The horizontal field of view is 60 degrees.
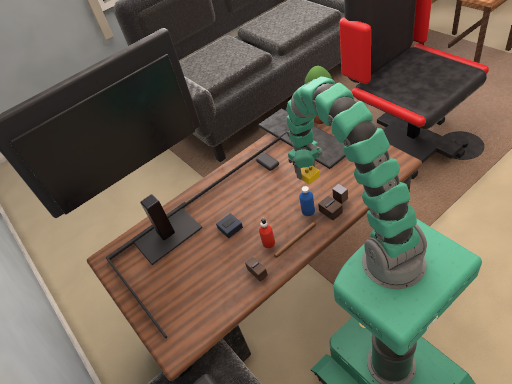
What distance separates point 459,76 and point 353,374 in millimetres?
1787

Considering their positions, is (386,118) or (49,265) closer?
(49,265)

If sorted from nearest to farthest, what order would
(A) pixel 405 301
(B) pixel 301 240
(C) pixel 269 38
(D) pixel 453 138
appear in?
(A) pixel 405 301
(B) pixel 301 240
(D) pixel 453 138
(C) pixel 269 38

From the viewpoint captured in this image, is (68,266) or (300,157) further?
(68,266)

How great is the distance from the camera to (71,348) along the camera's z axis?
2269mm

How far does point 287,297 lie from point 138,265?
93.5 centimetres

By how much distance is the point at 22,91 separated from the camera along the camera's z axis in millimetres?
3579

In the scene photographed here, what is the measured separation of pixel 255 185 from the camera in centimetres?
199.0

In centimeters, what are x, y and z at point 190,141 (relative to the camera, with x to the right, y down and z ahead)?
(-51.7, -39.9, 347.9)

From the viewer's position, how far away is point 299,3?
356.3 cm

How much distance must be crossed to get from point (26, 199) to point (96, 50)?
140.2cm

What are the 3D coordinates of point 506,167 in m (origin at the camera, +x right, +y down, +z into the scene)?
(1.563, -0.153, 2.749)

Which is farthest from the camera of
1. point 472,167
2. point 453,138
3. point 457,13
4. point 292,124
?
point 457,13

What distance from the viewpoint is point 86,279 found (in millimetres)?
2741

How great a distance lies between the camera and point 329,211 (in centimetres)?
175.2

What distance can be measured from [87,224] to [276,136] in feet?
5.361

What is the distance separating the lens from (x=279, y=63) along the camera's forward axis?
124.96 inches

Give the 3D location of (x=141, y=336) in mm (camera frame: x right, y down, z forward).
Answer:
(-411, 518, 1580)

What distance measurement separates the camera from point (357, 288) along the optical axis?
1.301 m

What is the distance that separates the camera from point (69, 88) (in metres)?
1.292

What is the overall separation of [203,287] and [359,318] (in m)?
0.630

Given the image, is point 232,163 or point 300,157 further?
point 232,163

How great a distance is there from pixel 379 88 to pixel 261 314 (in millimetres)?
1486
